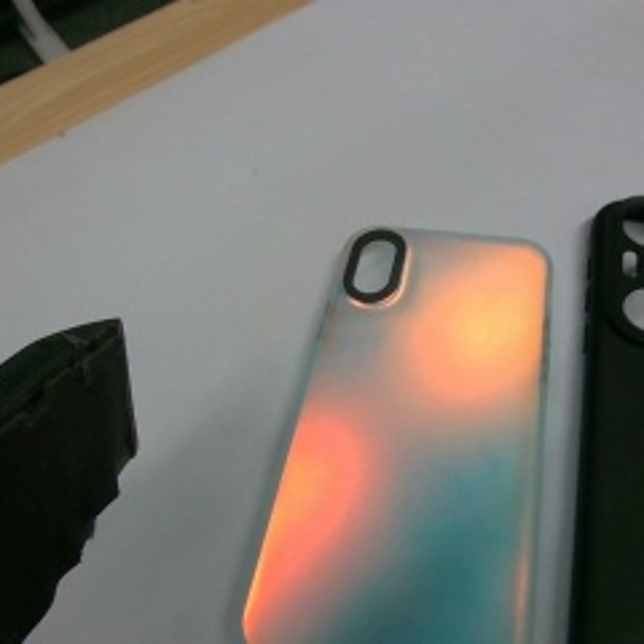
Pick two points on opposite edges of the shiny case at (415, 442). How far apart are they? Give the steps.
Actual size ≈ 7.6 cm
Edge pixels: (289, 433), (541, 452)
Apparent size = sqrt((541 - 289)^2 + (452 - 433)^2) = 253 px
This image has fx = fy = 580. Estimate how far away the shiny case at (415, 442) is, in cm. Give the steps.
Distance from the camera = focal length * actual size / apparent size = 580 * 7.6 / 253 = 17.4 cm
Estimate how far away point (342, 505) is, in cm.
16.8
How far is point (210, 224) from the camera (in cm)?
23.5
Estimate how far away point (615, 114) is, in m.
0.25
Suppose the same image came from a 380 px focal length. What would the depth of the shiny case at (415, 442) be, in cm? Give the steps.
Distance from the camera = focal length * actual size / apparent size = 380 * 7.6 / 253 = 11.4 cm
